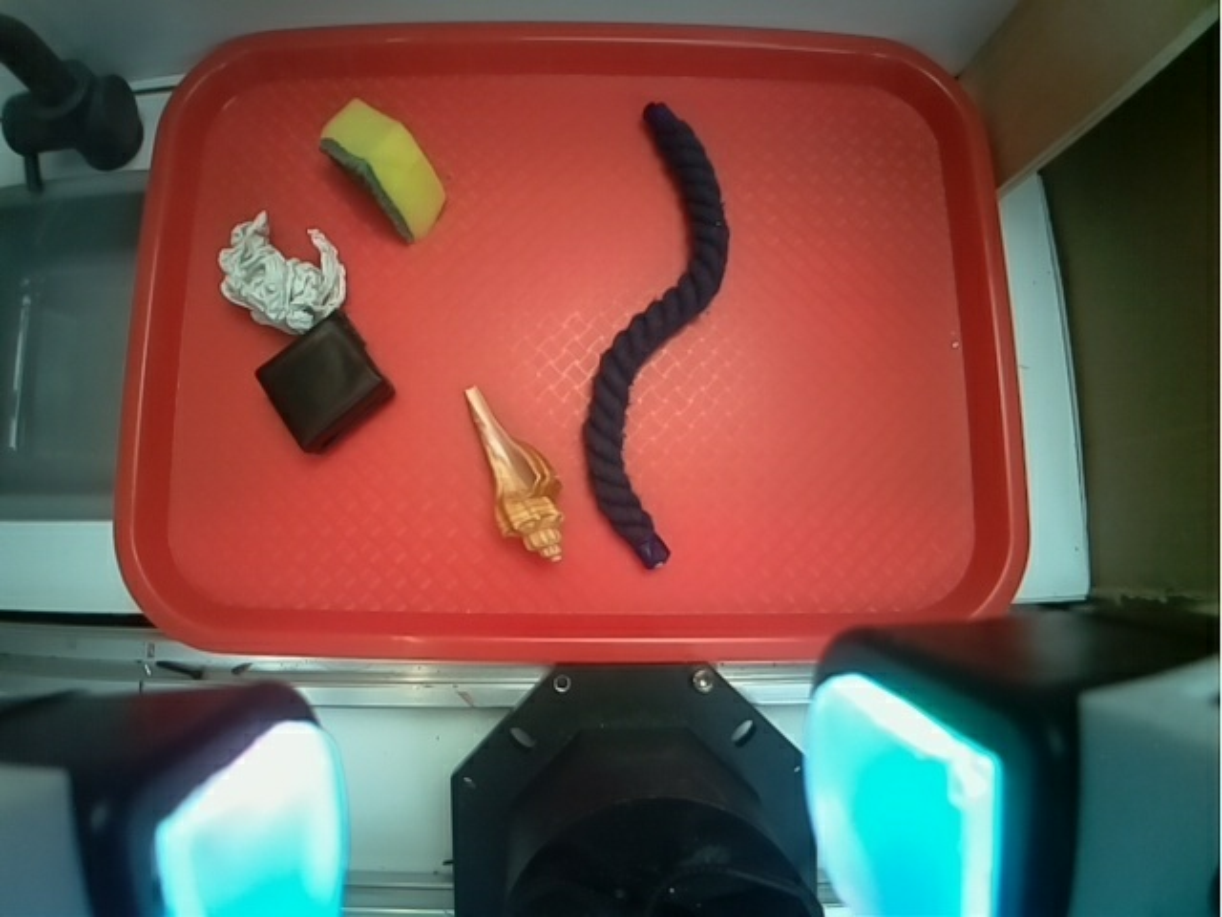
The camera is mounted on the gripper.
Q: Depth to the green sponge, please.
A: 26.2 centimeters
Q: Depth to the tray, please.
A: 29.3 centimeters
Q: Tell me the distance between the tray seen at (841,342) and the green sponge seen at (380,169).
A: 22.0 centimeters
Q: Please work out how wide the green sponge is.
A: 2.9 centimeters
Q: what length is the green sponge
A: 6.4 centimeters
